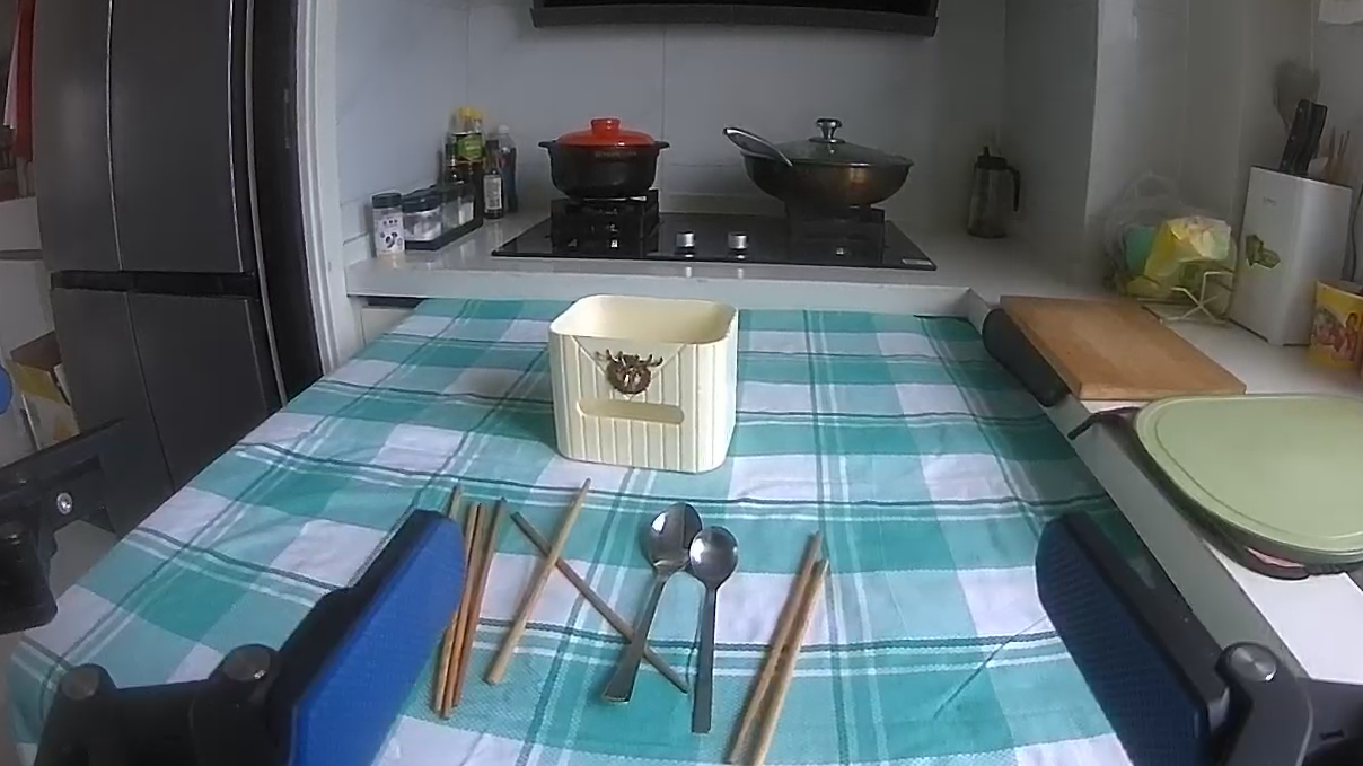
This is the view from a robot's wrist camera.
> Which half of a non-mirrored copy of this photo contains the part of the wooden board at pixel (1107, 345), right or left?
Right
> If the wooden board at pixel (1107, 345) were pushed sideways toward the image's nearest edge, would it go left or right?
Right
